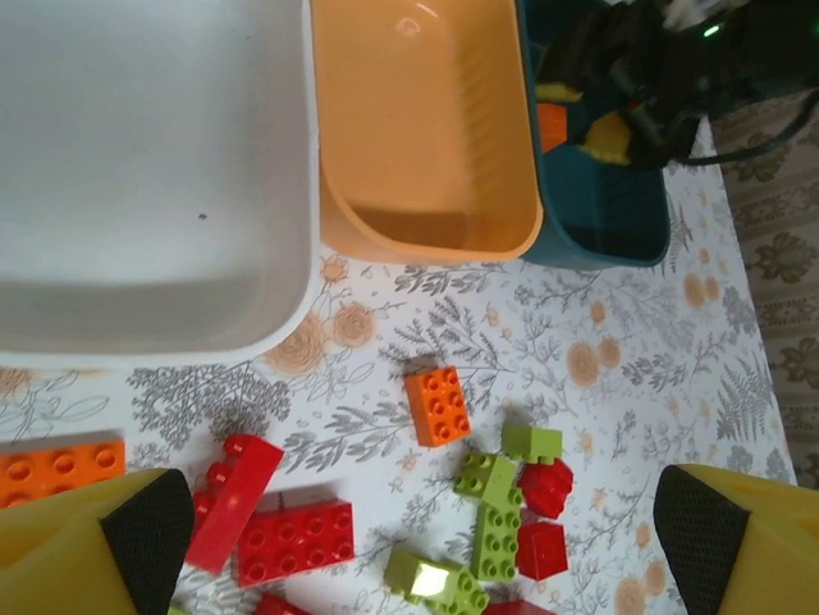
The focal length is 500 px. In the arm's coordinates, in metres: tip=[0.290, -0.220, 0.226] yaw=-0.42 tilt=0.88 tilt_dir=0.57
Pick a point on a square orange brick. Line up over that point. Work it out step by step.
Square orange brick: pixel (435, 405)
Spot straight below the gripper: (206, 456)
Gap right in the image ≈ 0.132 m
Gap up in the image ≈ 0.027 m
Image right, in the arm's axes = (cos(yaw), sin(yaw)) = (cos(-0.42), sin(-0.42)) = (0.913, -0.408)
Image up, in the arm's axes = (-sin(yaw), cos(yaw)) = (0.408, 0.913)
Move = gap right × image right + gap up × image up = 0.132 × (0.913, -0.408) + 0.027 × (0.408, 0.913) = (0.132, -0.029) m
Goal = tip + move = (0.290, -0.220) + (0.132, -0.029) = (0.422, -0.249) m
Distance to move = √(0.132² + (-0.029)²) = 0.135 m
Lined up to begin with (within 0.02 m)? 0.135 ≥ 0.02, so no
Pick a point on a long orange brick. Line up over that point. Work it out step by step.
Long orange brick: pixel (59, 470)
Spot straight below the gripper: (206, 456)
Gap right in the image ≈ -0.064 m
Gap up in the image ≈ -0.003 m
Image right, in the arm's axes = (cos(yaw), sin(yaw)) = (cos(-0.42), sin(-0.42)) = (0.913, -0.408)
Image up, in the arm's axes = (-sin(yaw), cos(yaw)) = (0.408, 0.913)
Move = gap right × image right + gap up × image up = -0.064 × (0.913, -0.408) + (-0.003) × (0.408, 0.913) = (-0.060, 0.023) m
Goal = tip + move = (0.290, -0.220) + (-0.060, 0.023) = (0.230, -0.197) m
Distance to move = √((-0.060)² + 0.023²) = 0.064 m
Lined up to begin with (within 0.02 m)? 0.064 ≥ 0.02, so no
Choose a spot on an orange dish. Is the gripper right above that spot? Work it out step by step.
Orange dish: pixel (422, 141)
Spot straight below the gripper: (206, 456)
Gap right in the image ≈ 0.136 m
Gap up in the image ≈ 0.226 m
Image right, in the arm's axes = (cos(yaw), sin(yaw)) = (cos(-0.42), sin(-0.42)) = (0.913, -0.408)
Image up, in the arm's axes = (-sin(yaw), cos(yaw)) = (0.408, 0.913)
Move = gap right × image right + gap up × image up = 0.136 × (0.913, -0.408) + 0.226 × (0.408, 0.913) = (0.216, 0.151) m
Goal = tip + move = (0.290, -0.220) + (0.216, 0.151) = (0.506, -0.069) m
Distance to move = √(0.216² + 0.151²) = 0.264 m
Lined up (within 0.02 m)? 0.264 ≥ 0.02, so no
